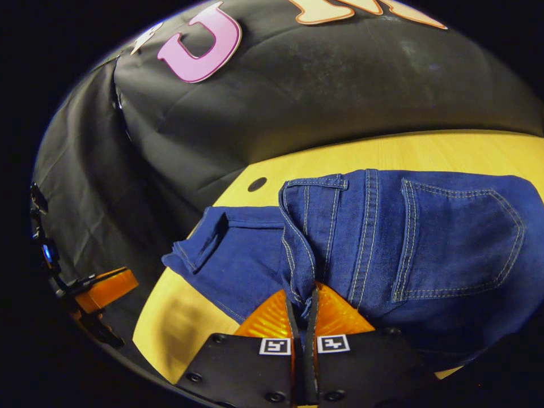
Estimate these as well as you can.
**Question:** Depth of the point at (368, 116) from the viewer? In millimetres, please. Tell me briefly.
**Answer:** Somewhere near 333 millimeters.

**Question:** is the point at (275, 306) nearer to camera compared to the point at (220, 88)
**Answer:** Yes

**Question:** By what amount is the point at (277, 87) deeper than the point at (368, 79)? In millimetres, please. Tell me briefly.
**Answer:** About 100 millimeters.

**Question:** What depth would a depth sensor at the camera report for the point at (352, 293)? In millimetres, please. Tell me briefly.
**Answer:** 111 millimeters, roughly.

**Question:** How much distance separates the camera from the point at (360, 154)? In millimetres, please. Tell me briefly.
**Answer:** It's roughly 324 millimeters from the lens.

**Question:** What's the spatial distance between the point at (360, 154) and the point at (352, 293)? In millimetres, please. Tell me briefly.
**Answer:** They're about 310 millimeters apart.

